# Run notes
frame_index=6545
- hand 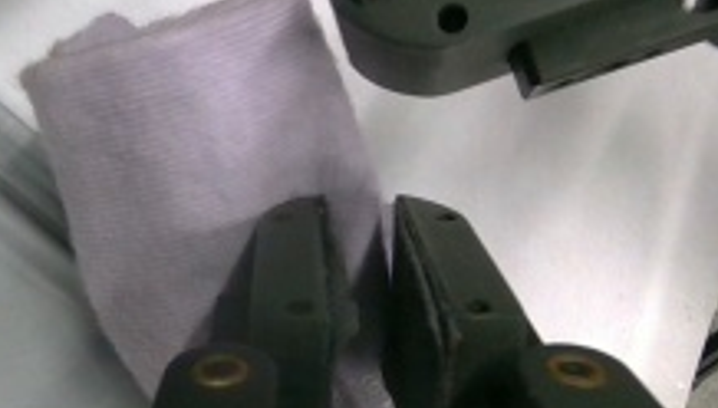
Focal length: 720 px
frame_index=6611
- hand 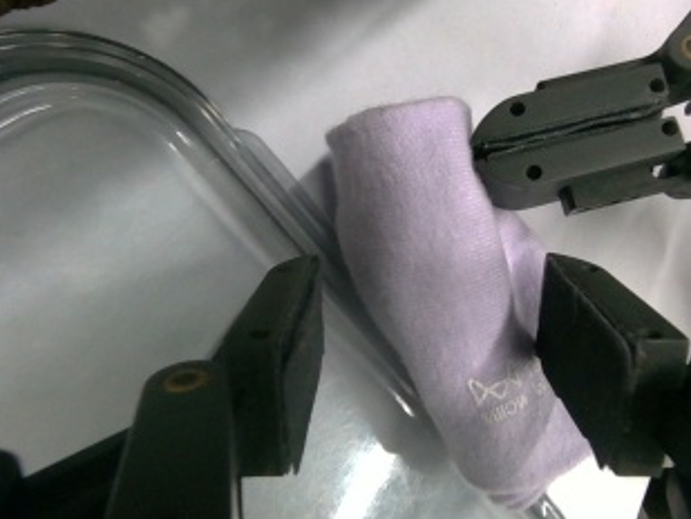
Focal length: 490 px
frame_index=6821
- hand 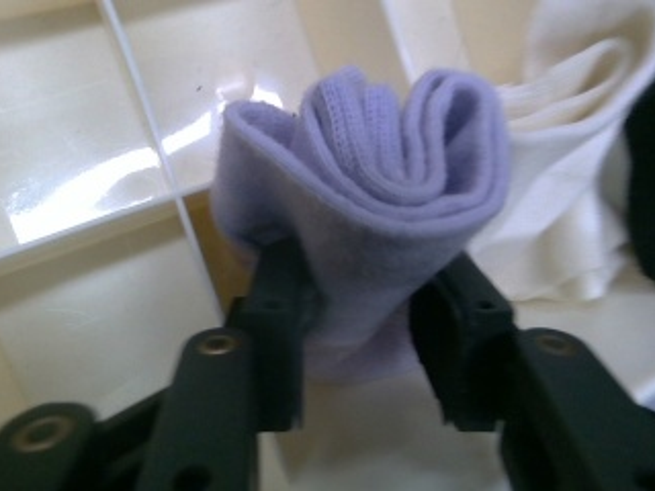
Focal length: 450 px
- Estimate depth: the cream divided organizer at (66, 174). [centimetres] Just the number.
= 11.9
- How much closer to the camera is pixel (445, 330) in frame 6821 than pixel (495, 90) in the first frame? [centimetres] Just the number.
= 10.8
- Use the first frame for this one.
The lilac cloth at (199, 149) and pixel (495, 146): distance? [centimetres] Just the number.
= 11.0
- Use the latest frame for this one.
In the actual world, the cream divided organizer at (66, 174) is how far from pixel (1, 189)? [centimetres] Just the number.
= 1.6
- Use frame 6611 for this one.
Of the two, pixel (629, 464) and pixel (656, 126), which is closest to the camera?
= pixel (629, 464)
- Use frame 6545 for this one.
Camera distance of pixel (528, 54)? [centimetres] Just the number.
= 7.9
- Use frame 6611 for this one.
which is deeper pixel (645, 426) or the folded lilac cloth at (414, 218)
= folded lilac cloth at (414, 218)
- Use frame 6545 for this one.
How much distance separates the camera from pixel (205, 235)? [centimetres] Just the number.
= 8.8
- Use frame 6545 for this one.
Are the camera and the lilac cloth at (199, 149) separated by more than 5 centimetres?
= Yes.
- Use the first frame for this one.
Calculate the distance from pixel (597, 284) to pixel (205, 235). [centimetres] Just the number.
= 13.4
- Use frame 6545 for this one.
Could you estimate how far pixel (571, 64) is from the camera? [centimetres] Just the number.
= 8.0
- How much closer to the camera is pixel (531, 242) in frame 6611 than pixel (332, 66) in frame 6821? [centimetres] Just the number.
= 4.2
